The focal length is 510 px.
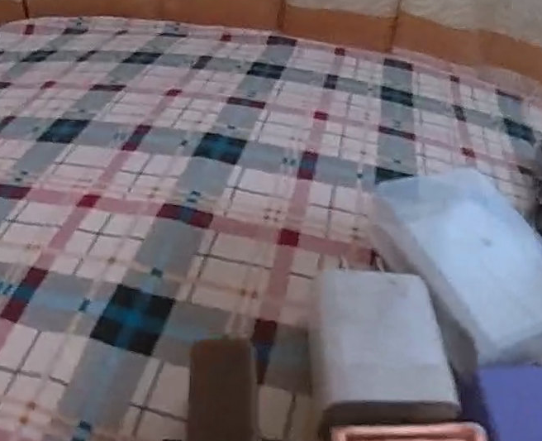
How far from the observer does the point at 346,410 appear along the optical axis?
117mm

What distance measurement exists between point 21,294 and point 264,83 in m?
0.200

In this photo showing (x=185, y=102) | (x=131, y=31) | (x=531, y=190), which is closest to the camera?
(x=531, y=190)

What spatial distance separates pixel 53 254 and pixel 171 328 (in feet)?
0.187

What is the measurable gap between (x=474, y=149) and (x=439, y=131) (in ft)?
0.075

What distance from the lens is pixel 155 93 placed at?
0.281 metres

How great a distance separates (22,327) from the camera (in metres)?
0.146

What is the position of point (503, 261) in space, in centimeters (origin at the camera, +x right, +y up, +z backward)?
(7.9, -1.0, -15.9)

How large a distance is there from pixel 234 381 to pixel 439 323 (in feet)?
0.236

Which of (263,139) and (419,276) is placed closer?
(419,276)

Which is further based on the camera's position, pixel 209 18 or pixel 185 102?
pixel 209 18

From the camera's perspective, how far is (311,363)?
0.134 meters

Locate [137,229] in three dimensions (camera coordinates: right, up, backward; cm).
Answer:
(-5.0, -0.3, -18.7)

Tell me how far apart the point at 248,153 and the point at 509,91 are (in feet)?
0.786

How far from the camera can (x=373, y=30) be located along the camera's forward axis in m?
0.367

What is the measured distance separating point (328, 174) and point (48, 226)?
4.83 inches

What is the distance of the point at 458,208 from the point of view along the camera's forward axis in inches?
6.96

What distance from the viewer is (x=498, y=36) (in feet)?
1.214

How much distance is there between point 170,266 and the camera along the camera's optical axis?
0.569 ft

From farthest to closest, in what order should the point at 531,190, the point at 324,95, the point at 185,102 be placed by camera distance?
the point at 324,95 → the point at 185,102 → the point at 531,190

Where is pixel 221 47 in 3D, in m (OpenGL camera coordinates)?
(-0.032, 0.126, -0.349)

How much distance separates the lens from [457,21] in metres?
0.350

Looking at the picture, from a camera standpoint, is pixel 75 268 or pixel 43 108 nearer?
pixel 75 268
